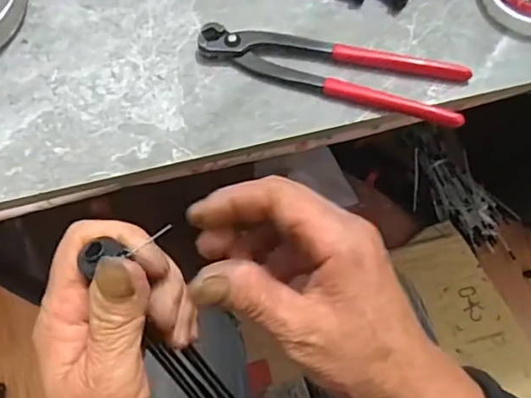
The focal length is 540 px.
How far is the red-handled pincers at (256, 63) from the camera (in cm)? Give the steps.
Edge pixels: (200, 28), (465, 82)
Real size ≈ 19.7 cm
Size in pixels = sqrt((465 - 200)^2 + (82 - 28)^2) = 270 px
Depth = focal length * real size / size in pixels = 540 * 19.7 / 270 = 39.4 cm
